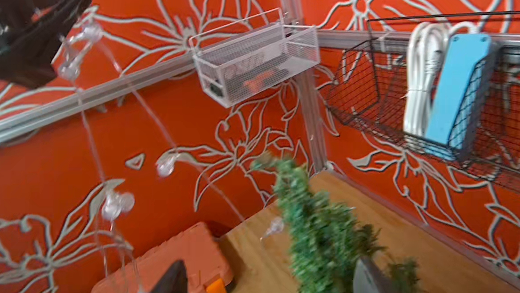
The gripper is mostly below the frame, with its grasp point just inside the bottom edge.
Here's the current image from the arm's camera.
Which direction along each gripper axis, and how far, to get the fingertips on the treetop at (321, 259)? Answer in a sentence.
Using the gripper's own axes, the move from the fingertips to the treetop at (321, 259) is 3.0 cm right, 7.6 cm down and 6.3 cm forward.
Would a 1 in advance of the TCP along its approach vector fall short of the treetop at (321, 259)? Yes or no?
Yes
